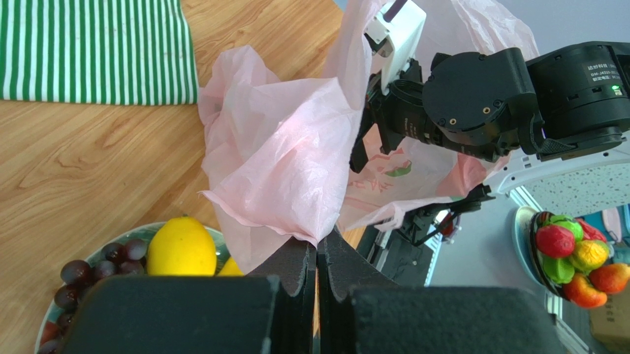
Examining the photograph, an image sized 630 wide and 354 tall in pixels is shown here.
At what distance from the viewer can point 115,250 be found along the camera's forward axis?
11.58 inches

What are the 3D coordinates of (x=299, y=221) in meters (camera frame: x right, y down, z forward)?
(-0.007, 0.015, 0.114)

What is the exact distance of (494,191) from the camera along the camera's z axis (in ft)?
1.750

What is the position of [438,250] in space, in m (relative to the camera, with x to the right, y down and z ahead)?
(0.231, 0.139, 0.620)

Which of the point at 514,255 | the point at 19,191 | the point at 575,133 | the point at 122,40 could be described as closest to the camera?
the point at 575,133

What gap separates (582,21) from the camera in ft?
1.835

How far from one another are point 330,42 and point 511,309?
2.206ft

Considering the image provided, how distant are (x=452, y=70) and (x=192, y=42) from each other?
1.221ft

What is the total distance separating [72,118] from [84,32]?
11.2 centimetres

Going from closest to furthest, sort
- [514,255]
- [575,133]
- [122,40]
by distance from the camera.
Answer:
[575,133] → [122,40] → [514,255]

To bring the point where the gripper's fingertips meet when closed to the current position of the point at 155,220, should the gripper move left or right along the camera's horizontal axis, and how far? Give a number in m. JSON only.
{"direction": "left", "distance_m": 0.191}

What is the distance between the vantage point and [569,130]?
0.770 ft

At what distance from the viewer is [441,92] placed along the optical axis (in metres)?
0.223

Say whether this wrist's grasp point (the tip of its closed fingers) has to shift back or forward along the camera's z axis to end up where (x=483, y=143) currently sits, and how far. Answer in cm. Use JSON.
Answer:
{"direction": "forward", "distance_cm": 8.3}

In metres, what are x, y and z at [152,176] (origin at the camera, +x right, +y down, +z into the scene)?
(-0.202, -0.004, 0.383)

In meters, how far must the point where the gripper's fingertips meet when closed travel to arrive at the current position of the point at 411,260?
0.470

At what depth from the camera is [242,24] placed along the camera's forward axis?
1.733 feet

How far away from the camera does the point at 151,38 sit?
0.424 m

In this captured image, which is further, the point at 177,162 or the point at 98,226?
the point at 177,162

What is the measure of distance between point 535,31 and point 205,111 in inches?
24.23

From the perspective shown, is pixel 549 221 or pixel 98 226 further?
pixel 549 221

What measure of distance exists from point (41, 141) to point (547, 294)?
102.0 cm

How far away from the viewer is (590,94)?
0.749 feet

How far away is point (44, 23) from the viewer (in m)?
0.359

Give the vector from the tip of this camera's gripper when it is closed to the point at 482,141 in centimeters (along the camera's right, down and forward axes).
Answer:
(11.8, -4.6, 8.0)

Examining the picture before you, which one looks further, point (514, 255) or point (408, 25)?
point (514, 255)

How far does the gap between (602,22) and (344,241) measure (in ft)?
2.350
